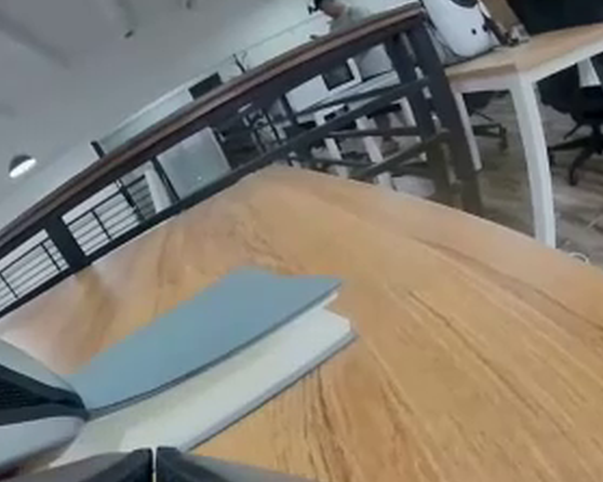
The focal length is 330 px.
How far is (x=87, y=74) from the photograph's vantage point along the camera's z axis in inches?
174.59

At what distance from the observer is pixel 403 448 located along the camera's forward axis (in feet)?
0.404

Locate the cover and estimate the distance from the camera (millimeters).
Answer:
(217, 333), 228 millimeters

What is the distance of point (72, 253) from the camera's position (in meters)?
0.822

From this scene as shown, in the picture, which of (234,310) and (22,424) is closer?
(22,424)

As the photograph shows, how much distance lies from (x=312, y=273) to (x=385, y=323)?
0.093 metres

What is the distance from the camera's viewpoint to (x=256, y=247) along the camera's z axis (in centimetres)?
37.3

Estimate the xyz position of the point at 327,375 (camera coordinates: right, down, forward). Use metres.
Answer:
(0.017, 0.069, 0.172)

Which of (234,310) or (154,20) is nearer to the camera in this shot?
(234,310)

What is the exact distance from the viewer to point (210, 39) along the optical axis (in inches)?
214.07

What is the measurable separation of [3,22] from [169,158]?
3.342 metres

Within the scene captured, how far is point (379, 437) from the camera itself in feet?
0.429

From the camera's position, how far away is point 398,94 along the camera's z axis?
109.9cm

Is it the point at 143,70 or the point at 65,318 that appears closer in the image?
the point at 65,318

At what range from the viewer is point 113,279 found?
0.506 metres

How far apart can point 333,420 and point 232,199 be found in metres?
0.567

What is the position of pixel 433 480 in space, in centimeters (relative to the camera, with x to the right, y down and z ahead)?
(5.5, 8.2, 10.8)

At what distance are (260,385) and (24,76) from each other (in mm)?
5930
